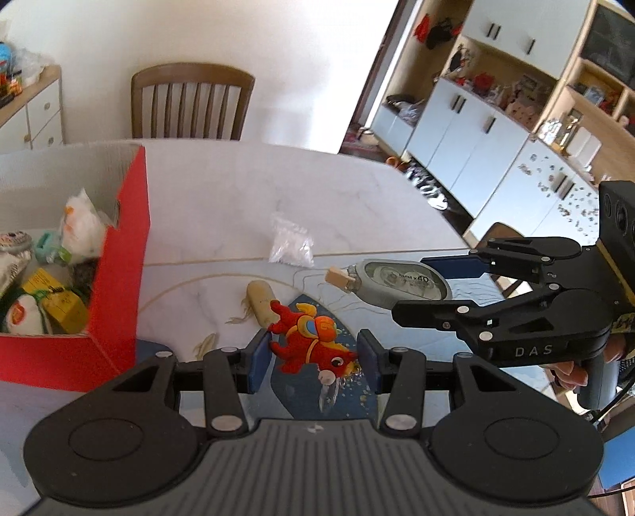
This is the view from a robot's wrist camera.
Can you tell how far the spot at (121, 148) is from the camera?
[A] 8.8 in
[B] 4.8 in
[A] 8.8 in
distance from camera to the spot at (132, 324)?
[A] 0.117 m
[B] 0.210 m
[B] 0.210 m
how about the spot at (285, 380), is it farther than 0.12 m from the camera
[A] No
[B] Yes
[B] Yes
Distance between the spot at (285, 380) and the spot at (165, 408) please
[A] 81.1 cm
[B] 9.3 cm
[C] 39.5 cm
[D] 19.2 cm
[D] 19.2 cm
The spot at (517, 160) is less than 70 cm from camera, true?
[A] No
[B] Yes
[A] No
